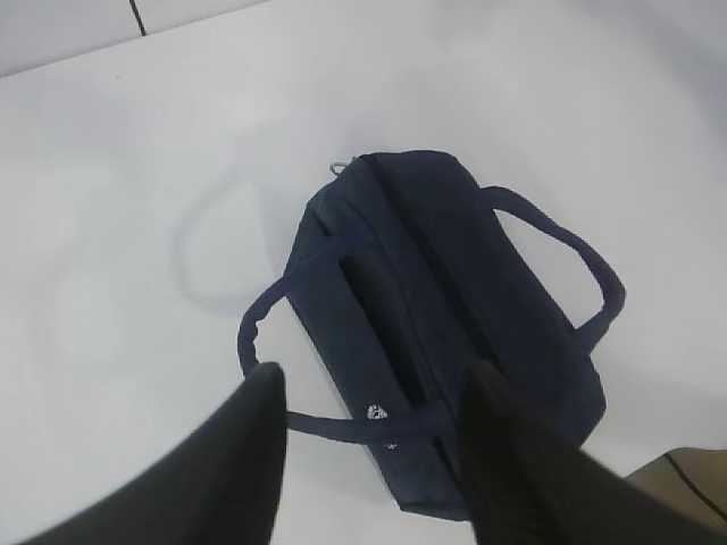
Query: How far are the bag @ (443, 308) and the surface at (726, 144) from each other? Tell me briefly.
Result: They're about 16.3 inches apart.
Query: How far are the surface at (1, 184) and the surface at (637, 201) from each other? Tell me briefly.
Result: They're about 20.5 inches apart.
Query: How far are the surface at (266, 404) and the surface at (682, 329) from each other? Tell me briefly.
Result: They're about 19.1 inches apart.
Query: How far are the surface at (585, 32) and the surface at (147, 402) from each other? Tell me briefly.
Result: They're about 19.5 inches apart.
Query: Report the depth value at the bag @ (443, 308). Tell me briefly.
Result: Roughly 10.7 inches from the viewpoint.
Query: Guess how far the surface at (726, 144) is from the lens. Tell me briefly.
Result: Estimated at 20.7 inches.
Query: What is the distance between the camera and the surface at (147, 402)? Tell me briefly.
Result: Close to 16.2 inches.
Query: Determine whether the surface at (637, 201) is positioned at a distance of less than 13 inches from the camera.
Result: no
